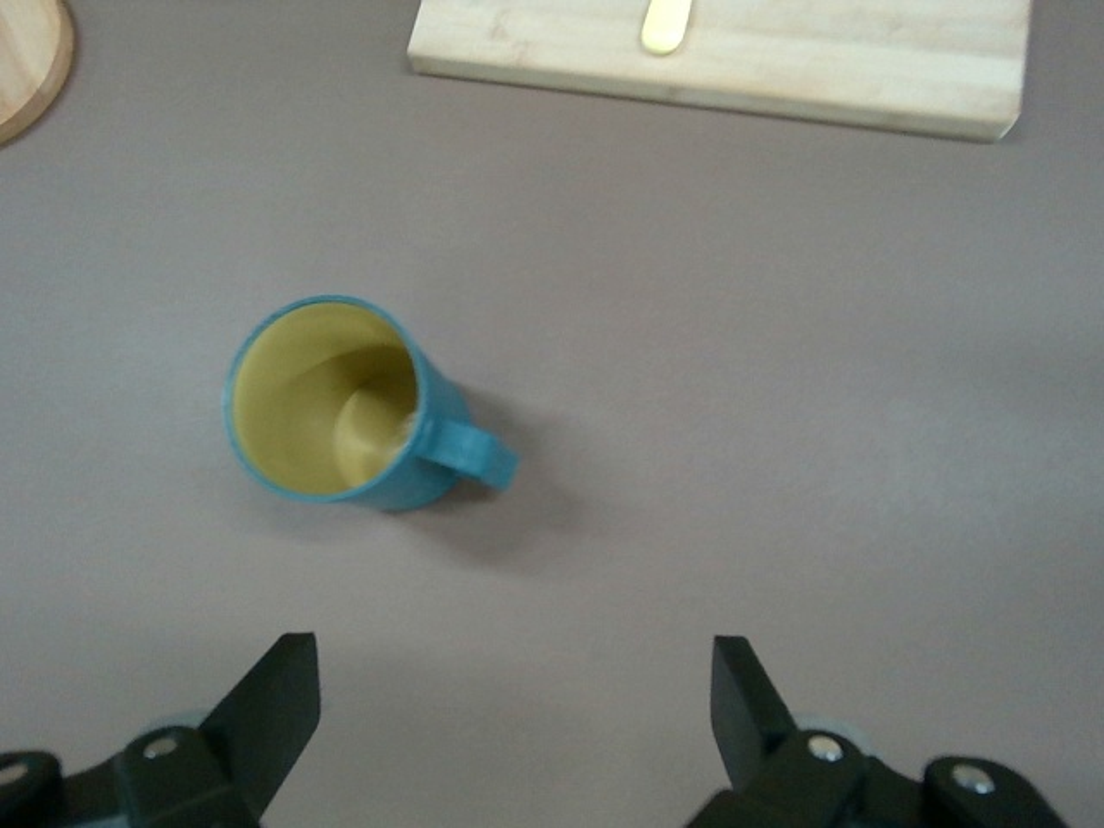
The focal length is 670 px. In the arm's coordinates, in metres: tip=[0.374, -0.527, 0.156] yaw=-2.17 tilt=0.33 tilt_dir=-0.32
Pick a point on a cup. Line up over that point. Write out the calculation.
Cup: pixel (338, 413)
Spot straight below the gripper: (571, 624)
Gap right in the image: about -0.119 m
Gap up in the image: about 0.109 m
Image right, in the arm's axes = (cos(yaw), sin(yaw)) = (cos(-2.17), sin(-2.17)) = (-0.564, -0.826)
Image up, in the arm's axes = (-sin(yaw), cos(yaw)) = (0.826, -0.564)
Move = gap right * image right + gap up * image up = -0.119 * (-0.564, -0.826) + 0.109 * (0.826, -0.564) = (0.157, 0.037) m
New position = tip + move = (0.374, -0.527) + (0.157, 0.037) = (0.531, -0.490) m
Distance to move = sqrt(0.157^2 + 0.037^2) = 0.161 m
Lined up before moving (within 0.02 m)? 0.161 >= 0.02, so no
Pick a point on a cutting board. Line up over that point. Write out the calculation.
Cutting board: pixel (934, 68)
Spot straight below the gripper: (571, 624)
Gap right in the image: about 0.200 m
Gap up in the image: about 0.278 m
Image right, in the arm's axes = (cos(yaw), sin(yaw)) = (cos(-2.17), sin(-2.17)) = (-0.564, -0.826)
Image up, in the arm's axes = (-sin(yaw), cos(yaw)) = (0.826, -0.564)
Move = gap right * image right + gap up * image up = 0.200 * (-0.564, -0.826) + 0.278 * (0.826, -0.564) = (0.117, -0.322) m
New position = tip + move = (0.374, -0.527) + (0.117, -0.322) = (0.491, -0.849) m
Distance to move = sqrt(0.117^2 + (-0.322)^2) = 0.343 m
Lined up before moving (within 0.02 m)? 0.343 >= 0.02, so no
